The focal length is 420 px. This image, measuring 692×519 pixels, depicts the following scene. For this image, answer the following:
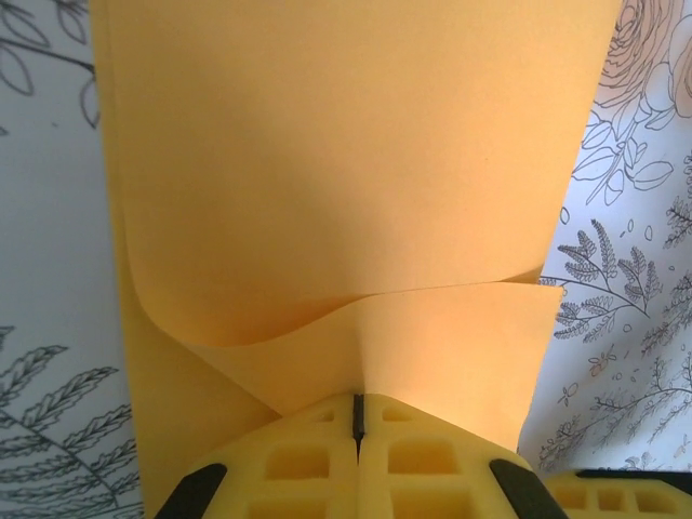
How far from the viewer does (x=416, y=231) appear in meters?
0.089

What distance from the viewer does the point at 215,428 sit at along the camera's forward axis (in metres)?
0.079

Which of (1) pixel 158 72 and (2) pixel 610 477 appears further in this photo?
(2) pixel 610 477

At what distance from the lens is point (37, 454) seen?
2.52 inches

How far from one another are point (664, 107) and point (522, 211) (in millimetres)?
55

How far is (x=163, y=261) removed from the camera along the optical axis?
0.064 m

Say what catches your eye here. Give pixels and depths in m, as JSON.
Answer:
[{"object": "sheet", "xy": [346, 162], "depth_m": 0.075}]

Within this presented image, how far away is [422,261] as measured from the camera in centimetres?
9.2

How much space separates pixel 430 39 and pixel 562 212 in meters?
0.059

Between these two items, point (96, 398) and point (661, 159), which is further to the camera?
point (661, 159)

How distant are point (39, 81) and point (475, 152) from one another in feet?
0.245

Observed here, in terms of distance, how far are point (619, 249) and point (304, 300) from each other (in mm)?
104

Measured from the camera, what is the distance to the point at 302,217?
0.074m

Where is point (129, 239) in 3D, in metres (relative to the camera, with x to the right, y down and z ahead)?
(-0.032, -0.003, 0.060)

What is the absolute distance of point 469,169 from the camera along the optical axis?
0.295 ft

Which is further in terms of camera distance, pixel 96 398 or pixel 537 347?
pixel 537 347

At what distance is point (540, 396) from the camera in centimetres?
13.6

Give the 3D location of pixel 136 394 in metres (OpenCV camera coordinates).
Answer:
(-0.035, 0.022, 0.069)
